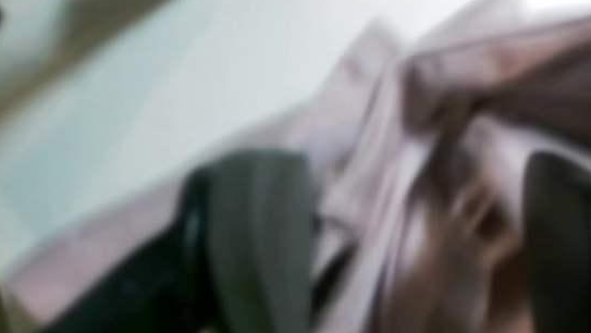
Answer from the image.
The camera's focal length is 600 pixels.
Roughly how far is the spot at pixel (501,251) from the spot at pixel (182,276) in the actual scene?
11.1 cm
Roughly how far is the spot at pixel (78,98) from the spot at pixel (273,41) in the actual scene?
6.6 cm
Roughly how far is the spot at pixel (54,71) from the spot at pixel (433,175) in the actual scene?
13.0 cm
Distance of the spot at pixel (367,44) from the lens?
20.7 cm
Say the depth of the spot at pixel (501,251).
16.6 cm
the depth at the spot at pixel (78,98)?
21.8 cm
